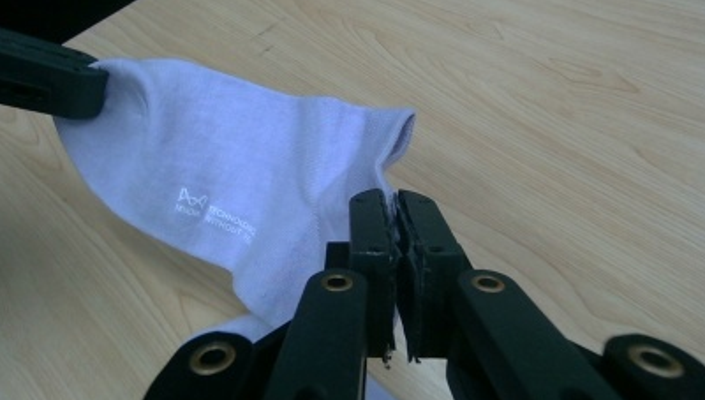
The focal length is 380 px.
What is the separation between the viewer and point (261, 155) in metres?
0.159

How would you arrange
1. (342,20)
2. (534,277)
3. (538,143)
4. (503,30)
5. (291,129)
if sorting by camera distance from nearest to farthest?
(291,129), (534,277), (538,143), (503,30), (342,20)

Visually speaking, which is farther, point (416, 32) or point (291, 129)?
point (416, 32)

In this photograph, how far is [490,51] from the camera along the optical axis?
28.4 centimetres

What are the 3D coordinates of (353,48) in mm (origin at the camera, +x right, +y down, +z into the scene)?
(1, -120, 301)

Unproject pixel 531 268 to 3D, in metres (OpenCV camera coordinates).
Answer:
(0.092, 0.035, 0.196)

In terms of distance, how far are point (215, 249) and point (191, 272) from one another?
0.065 meters

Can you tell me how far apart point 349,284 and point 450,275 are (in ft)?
0.067

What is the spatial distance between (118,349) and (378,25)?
11.29 inches

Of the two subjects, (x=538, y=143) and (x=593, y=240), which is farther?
(x=538, y=143)

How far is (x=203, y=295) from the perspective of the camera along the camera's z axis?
0.206m

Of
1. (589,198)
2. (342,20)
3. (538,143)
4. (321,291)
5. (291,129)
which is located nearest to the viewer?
(321,291)

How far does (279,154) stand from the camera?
153 millimetres

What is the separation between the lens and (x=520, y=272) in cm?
19.5

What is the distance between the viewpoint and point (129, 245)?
226mm

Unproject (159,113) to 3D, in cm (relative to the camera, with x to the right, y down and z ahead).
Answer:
(-8.2, -3.7, 16.3)

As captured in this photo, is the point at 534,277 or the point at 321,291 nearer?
the point at 321,291

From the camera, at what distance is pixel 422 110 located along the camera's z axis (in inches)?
10.24

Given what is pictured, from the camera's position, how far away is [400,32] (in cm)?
30.6

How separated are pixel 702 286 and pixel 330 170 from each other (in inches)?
7.57

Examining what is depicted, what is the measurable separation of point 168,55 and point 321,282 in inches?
12.59

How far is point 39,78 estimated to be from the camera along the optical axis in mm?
149

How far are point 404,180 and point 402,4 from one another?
0.183 m
